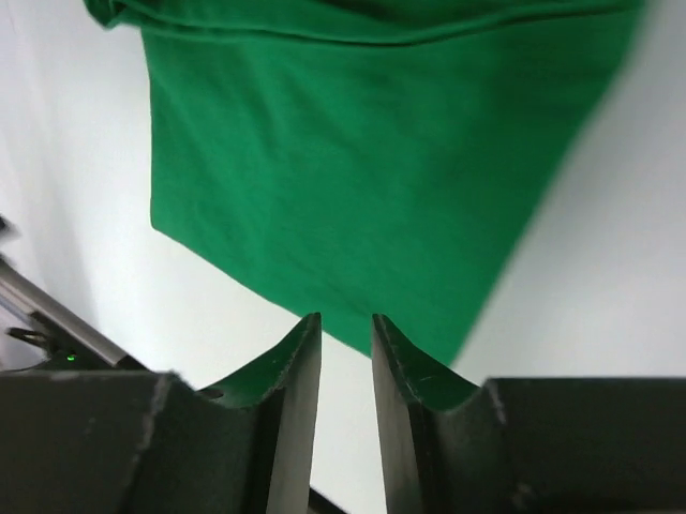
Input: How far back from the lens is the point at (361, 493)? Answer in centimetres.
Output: ~38 cm
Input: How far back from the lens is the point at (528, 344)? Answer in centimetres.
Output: ~22 cm
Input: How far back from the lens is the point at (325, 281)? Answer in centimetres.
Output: ~27 cm
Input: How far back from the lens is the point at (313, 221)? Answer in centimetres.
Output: ~25 cm
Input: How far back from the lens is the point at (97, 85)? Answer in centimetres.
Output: ~29 cm
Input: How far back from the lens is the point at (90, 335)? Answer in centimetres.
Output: ~50 cm
